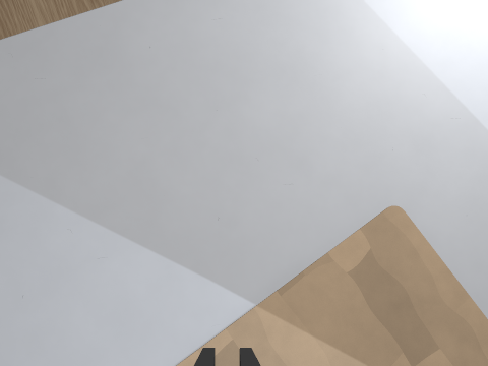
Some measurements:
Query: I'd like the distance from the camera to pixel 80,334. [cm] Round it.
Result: 38
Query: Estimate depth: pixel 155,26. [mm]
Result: 443
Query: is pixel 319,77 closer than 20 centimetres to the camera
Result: No.
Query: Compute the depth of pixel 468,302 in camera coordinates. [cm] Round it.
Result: 42
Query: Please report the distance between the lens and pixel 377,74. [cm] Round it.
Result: 46
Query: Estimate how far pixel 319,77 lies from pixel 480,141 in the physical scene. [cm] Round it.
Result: 19
